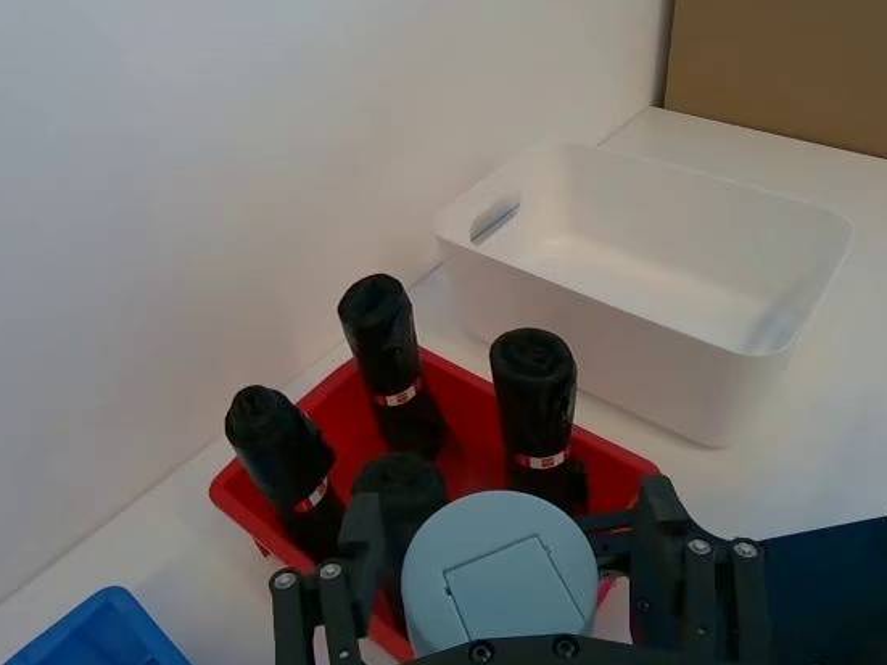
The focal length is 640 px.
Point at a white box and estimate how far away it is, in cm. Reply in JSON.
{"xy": [680, 280], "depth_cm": 62.5}
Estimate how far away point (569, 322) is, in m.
0.484
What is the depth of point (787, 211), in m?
0.531
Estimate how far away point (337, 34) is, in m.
0.477
